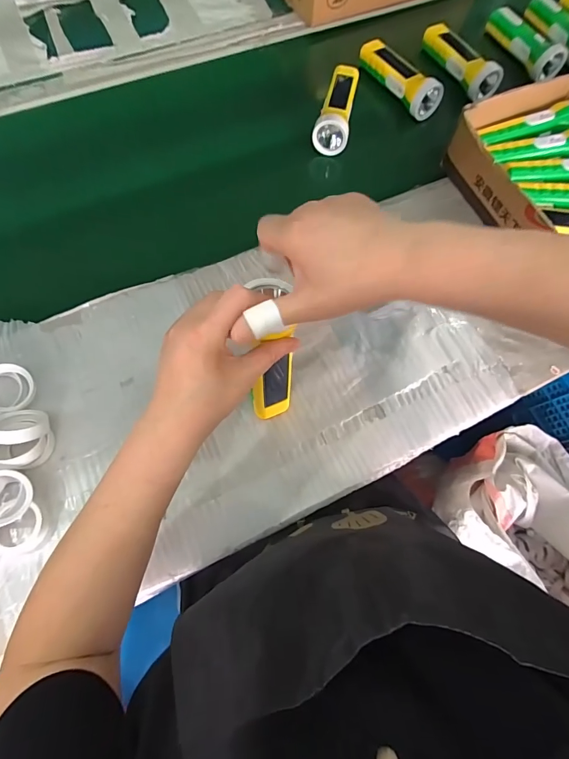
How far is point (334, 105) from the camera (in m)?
0.574
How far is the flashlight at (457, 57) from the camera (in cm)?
64.1
